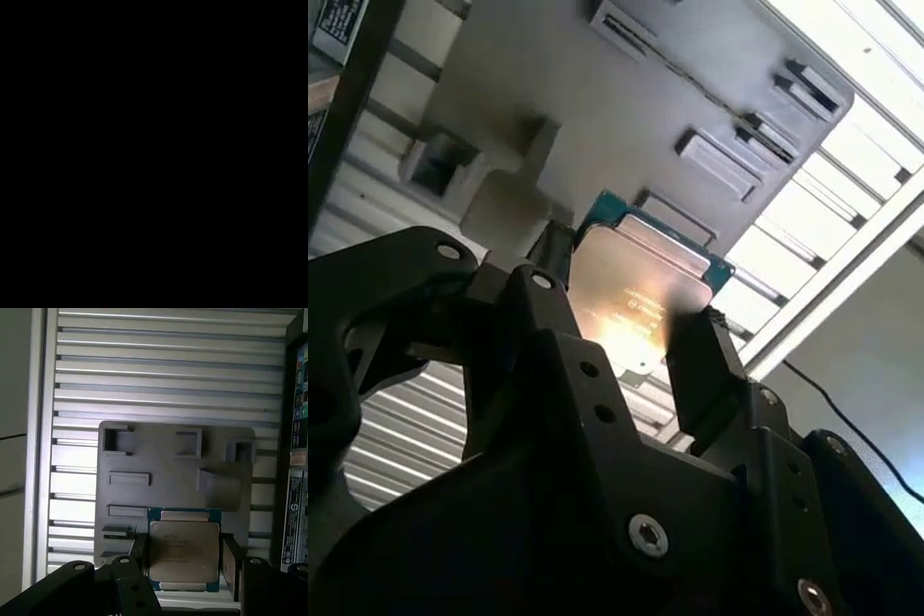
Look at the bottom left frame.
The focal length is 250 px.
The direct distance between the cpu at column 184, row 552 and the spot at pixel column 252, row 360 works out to 30.3 cm.
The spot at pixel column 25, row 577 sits 37.6 cm from the camera.
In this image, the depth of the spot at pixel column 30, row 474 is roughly 37.1 cm.
